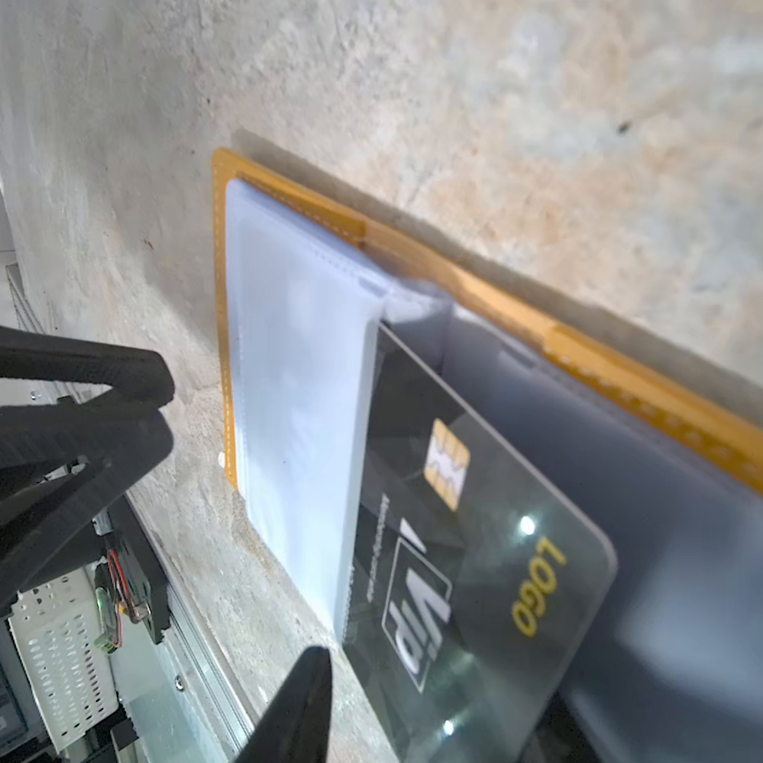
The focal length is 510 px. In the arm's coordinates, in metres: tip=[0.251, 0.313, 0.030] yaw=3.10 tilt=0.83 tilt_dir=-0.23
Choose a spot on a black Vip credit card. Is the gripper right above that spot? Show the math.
Black Vip credit card: at (480, 564)
Where the gripper would land: (424, 657)
Offset right in the picture ≈ 0.012 m
Offset up in the picture ≈ 0.027 m
Picture right, in the arm's axes = (cos(yaw), sin(yaw)) = (cos(3.10), sin(3.10)) = (-0.999, 0.042)
Picture up, in the arm's axes = (-sin(yaw), cos(yaw)) = (-0.042, -0.999)
Move = offset right × picture right + offset up × picture up = 0.012 × (-0.999, 0.042) + 0.027 × (-0.042, -0.999) = (-0.013, -0.026) m
Target = tip + move = (0.251, 0.313) + (-0.013, -0.026) = (0.238, 0.287) m
Length of the move = √((-0.013)² + (-0.026)²) = 0.029 m
Lined up (within 0.02 m)? 0.029 ≥ 0.02, so no
